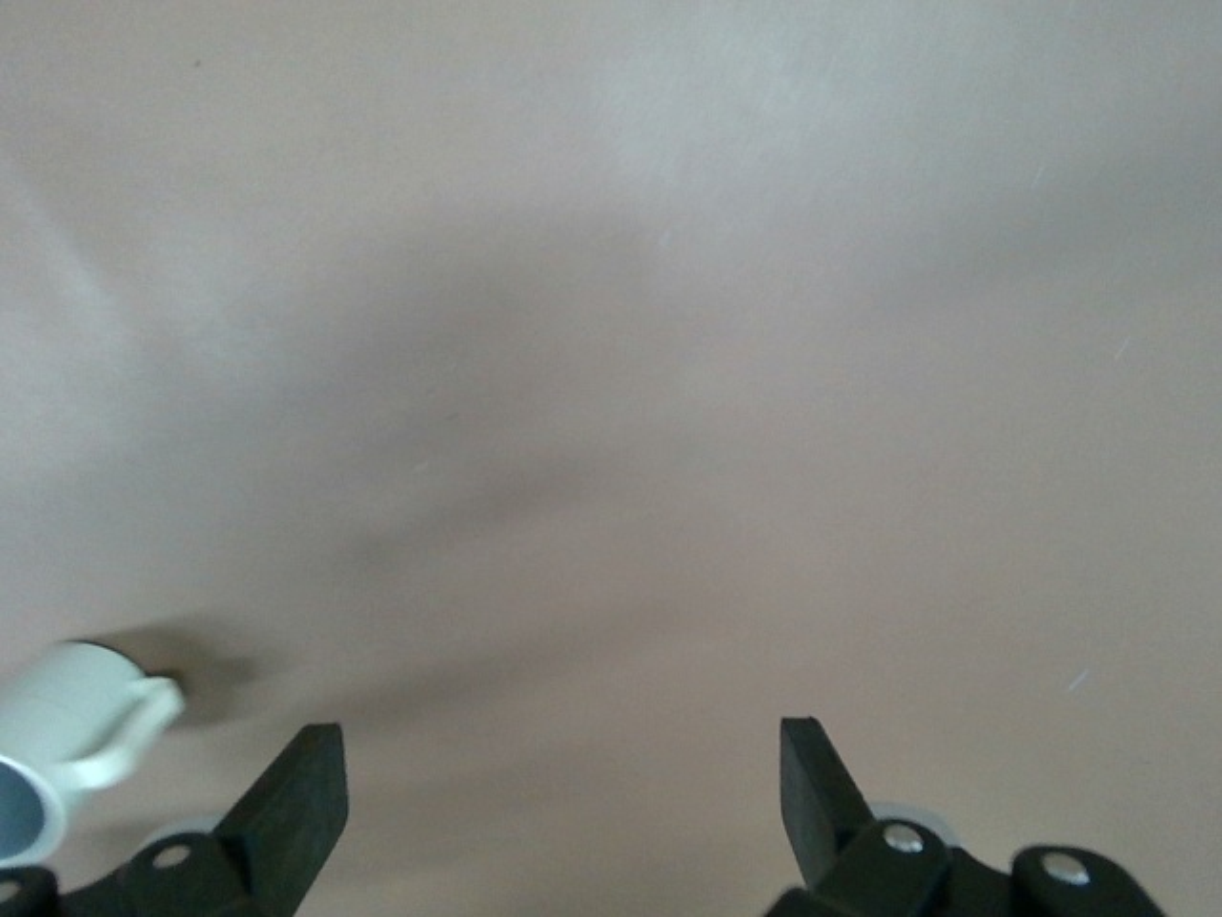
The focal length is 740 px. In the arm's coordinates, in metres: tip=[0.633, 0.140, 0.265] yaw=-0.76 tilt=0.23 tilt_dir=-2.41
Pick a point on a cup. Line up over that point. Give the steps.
Cup: pixel (83, 711)
Going straight down, the gripper lands at: (600, 401)
Error right in the image ~ -0.303 m
Error up in the image ~ -0.168 m
Image right, in the arm's axes = (cos(yaw), sin(yaw)) = (cos(-0.76), sin(-0.76)) = (0.725, -0.689)
Image up, in the arm's axes = (-sin(yaw), cos(yaw)) = (0.689, 0.725)
Move = error right * image right + error up * image up = -0.303 * (0.725, -0.689) + (-0.168) * (0.689, 0.725) = (-0.335, 0.087) m
Goal = tip + move = (0.633, 0.140) + (-0.335, 0.087) = (0.298, 0.227) m
Length of the move = sqrt((-0.335)**2 + 0.087**2) = 0.346 m
Already lined up (within 0.02 m)? 0.346 >= 0.02, so no
